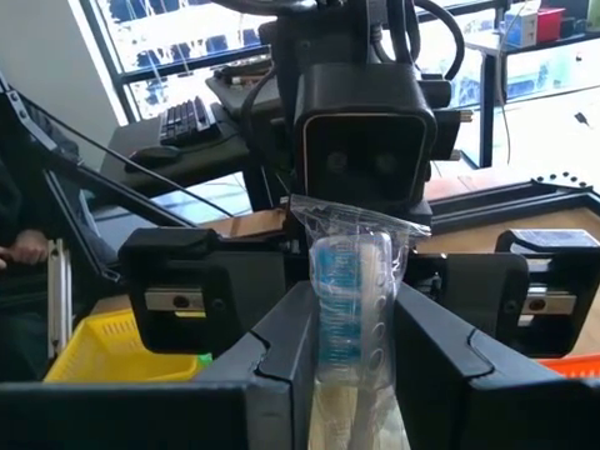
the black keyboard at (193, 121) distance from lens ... 102 centimeters
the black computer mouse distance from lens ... 86 centimeters
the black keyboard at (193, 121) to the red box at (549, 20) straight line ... 179 centimeters
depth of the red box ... 188 centimeters
